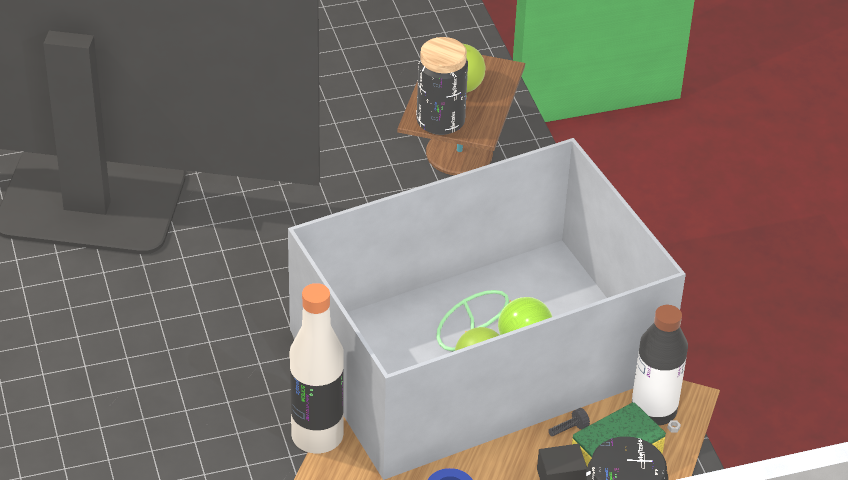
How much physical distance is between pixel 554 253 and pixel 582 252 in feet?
0.143

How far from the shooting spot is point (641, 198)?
4.138 metres

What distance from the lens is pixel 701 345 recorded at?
3858 millimetres

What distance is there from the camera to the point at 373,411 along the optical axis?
2.377m

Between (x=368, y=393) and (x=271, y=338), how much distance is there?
24.3 centimetres

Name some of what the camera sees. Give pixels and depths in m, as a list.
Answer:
- block [561, 463]: 2.397 m

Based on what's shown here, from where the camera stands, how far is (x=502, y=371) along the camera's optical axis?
2390 mm

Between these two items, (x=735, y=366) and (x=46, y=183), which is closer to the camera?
(x=46, y=183)

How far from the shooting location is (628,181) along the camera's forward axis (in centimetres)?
417.2

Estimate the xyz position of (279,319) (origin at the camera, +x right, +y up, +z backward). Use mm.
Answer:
(-176, -97, -2601)

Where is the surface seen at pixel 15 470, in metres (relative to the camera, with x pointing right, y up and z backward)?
(-0.463, -0.261, -2.418)

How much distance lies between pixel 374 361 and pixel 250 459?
222mm

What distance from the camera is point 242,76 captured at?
2.556 m

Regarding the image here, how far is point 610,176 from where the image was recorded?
4181 millimetres

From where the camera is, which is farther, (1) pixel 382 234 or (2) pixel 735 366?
(2) pixel 735 366

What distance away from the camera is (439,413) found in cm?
238.7

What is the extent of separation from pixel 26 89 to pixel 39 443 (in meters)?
0.455

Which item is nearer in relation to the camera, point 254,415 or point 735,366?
point 254,415
